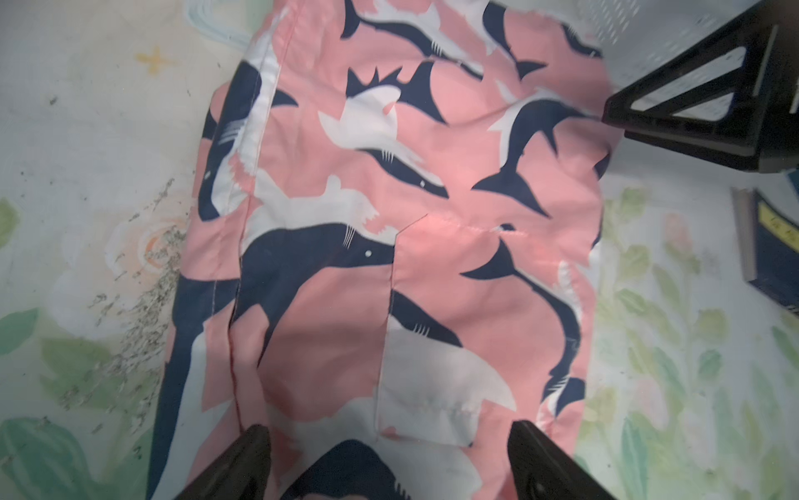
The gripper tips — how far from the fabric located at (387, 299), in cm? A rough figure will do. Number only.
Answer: 7
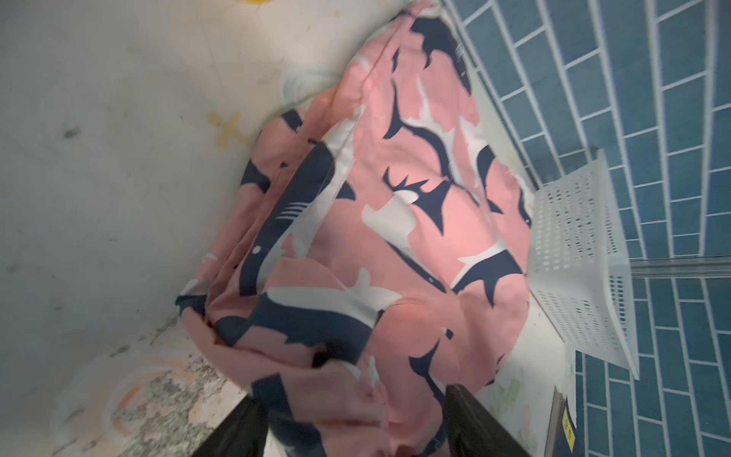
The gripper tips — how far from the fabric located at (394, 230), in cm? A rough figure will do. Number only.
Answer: 12
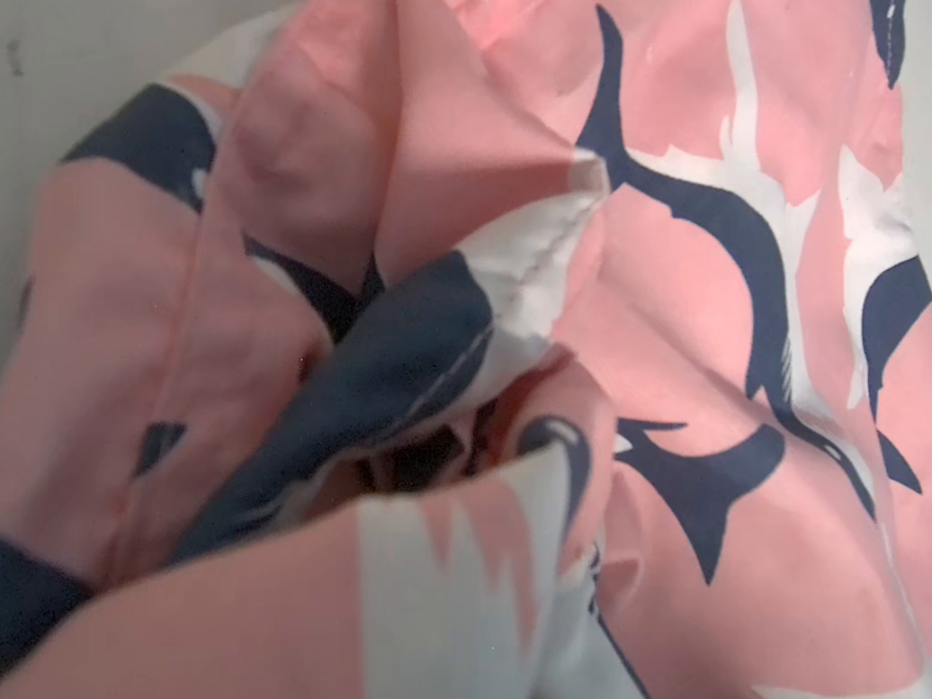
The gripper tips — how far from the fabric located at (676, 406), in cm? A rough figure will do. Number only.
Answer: 7
